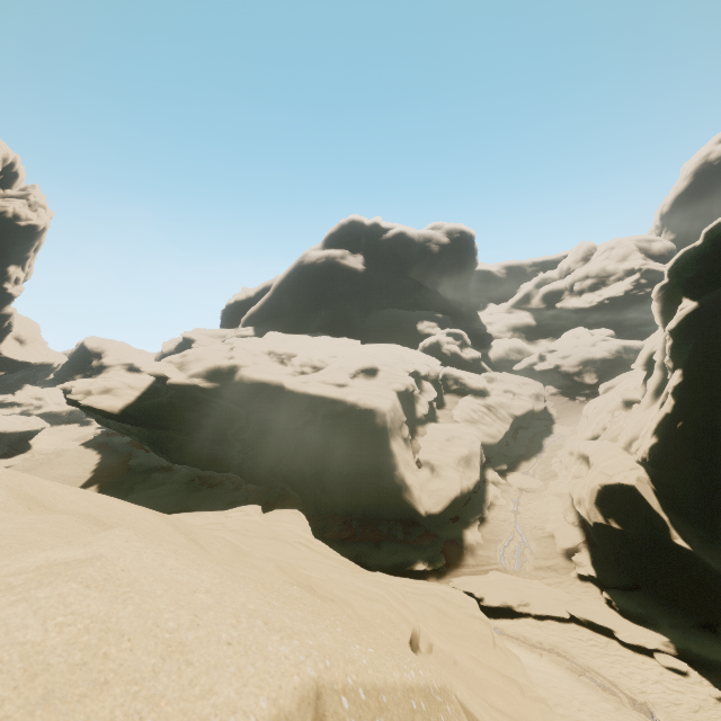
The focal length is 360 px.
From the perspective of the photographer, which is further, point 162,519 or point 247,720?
point 162,519

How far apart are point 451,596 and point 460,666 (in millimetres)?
3522

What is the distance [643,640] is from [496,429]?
67.2 feet

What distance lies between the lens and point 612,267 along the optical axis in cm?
7069

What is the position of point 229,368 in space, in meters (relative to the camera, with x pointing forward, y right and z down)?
(31.97, -11.64, 0.75)

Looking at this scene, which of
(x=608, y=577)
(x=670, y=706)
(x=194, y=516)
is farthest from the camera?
(x=608, y=577)

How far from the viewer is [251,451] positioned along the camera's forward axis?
30172mm

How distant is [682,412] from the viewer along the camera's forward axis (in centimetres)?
1742

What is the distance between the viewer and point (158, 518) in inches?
126

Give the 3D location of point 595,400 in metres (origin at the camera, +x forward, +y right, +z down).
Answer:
(33.66, 21.93, 3.73)

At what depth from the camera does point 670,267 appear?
19.2 m

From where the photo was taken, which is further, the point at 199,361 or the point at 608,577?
the point at 199,361

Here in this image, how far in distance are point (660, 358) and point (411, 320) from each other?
41.7 meters

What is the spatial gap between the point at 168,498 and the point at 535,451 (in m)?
36.9

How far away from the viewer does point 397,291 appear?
2795 inches

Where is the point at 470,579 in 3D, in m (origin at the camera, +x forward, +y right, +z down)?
(20.25, 6.17, 12.31)

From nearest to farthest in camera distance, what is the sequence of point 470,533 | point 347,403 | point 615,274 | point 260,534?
point 260,534, point 470,533, point 347,403, point 615,274

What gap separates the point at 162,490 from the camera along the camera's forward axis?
126ft

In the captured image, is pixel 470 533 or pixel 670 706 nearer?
pixel 670 706

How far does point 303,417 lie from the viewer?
29406 millimetres

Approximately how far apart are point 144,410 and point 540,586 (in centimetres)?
3187

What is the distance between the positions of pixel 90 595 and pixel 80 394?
39728mm

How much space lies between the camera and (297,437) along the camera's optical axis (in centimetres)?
2841
